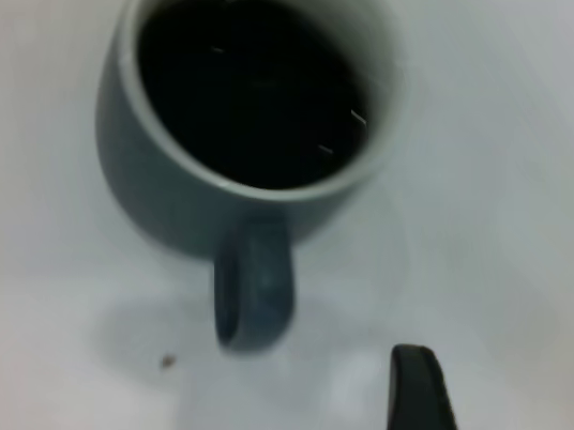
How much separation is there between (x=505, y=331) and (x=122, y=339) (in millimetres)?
163

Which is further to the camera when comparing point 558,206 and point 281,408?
point 558,206

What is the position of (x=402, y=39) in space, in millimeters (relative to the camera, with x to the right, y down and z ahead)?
(52, -80, 295)

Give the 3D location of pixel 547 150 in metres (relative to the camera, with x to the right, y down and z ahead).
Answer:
(0.123, -0.031, 0.308)

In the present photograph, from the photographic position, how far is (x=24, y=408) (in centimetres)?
23.3

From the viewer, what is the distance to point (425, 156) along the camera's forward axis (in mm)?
289

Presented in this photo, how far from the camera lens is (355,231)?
0.27 m

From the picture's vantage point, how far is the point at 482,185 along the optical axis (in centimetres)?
29.5

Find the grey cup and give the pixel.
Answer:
(171,198)

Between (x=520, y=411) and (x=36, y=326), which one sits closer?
(x=36, y=326)

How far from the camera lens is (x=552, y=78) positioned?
316 mm

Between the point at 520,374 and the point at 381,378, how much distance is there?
66mm

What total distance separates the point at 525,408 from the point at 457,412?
0.03m

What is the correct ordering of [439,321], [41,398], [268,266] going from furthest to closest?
[439,321], [41,398], [268,266]

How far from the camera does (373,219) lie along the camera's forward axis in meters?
0.28

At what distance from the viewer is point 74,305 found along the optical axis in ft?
0.79

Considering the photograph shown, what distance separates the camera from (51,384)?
0.775 ft
